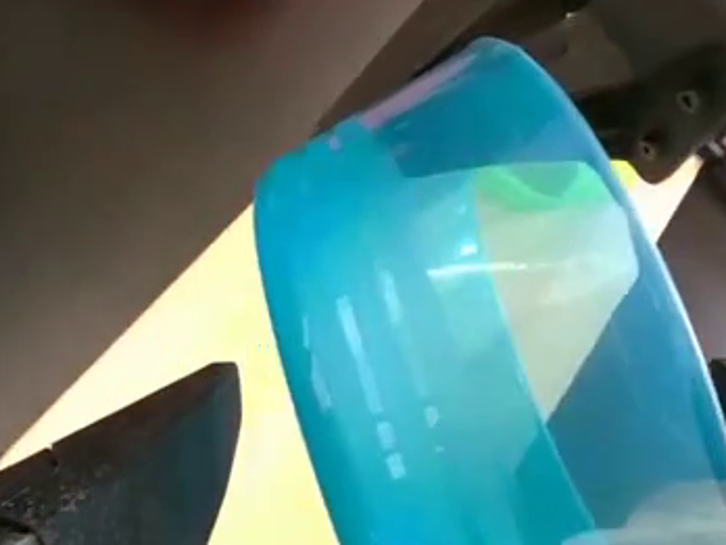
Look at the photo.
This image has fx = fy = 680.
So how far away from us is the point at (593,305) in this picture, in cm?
roughly 7.4 cm

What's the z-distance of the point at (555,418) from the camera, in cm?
roughly 7.3 cm

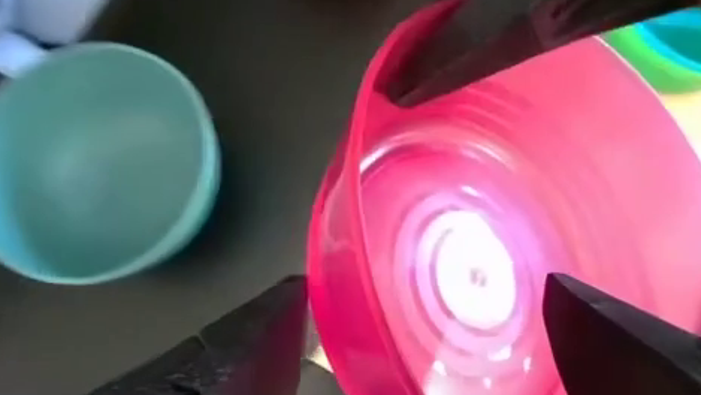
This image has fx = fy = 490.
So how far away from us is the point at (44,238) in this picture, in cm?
roughly 33.1 cm

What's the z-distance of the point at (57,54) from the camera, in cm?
roughly 32.4 cm

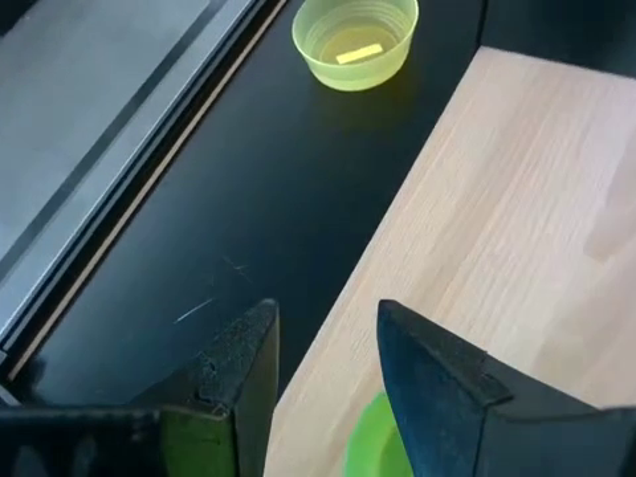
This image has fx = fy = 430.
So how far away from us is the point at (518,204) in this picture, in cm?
roughly 30.7 cm

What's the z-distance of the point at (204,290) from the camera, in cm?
roughly 37.3 cm

